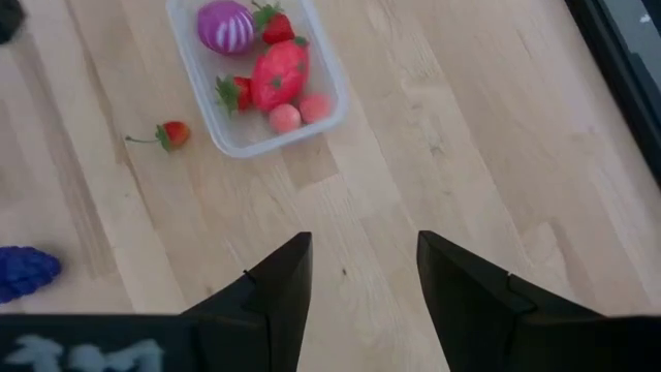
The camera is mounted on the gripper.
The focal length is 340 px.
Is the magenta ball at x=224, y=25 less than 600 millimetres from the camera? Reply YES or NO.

YES

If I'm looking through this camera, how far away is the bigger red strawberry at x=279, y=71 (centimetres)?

29.4 centimetres

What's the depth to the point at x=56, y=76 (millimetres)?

335 millimetres

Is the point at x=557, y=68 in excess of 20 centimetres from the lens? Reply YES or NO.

YES

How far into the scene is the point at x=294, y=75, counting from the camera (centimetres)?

30.0 centimetres

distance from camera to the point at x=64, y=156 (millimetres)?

327 millimetres

